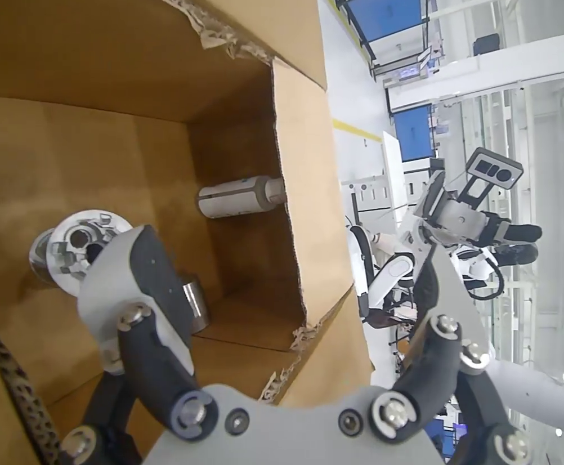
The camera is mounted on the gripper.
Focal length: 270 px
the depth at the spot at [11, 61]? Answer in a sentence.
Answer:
The spot at [11, 61] is at a depth of 0.144 m.
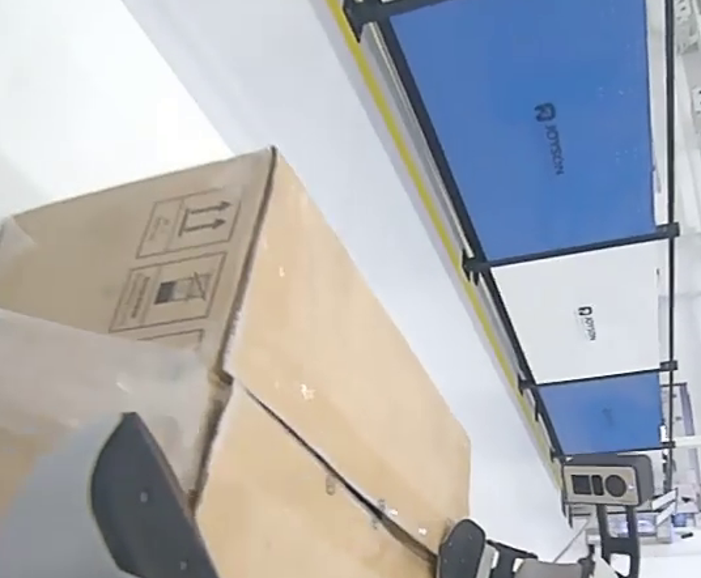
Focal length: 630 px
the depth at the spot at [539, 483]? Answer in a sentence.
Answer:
The spot at [539, 483] is at a depth of 4.683 m.
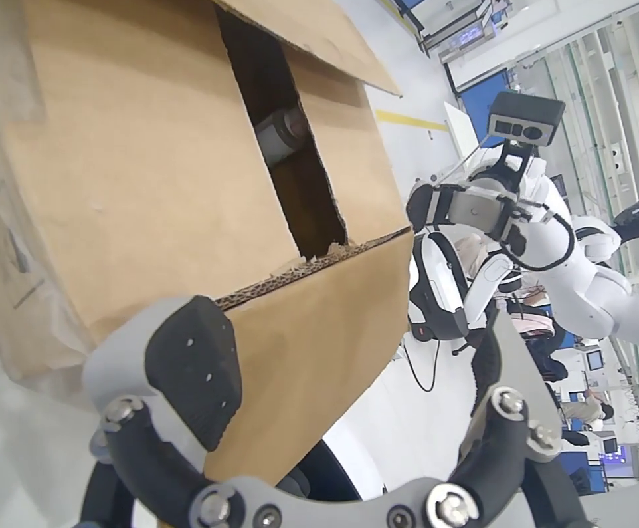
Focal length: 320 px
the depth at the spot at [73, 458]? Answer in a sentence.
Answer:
The spot at [73, 458] is at a depth of 0.196 m.
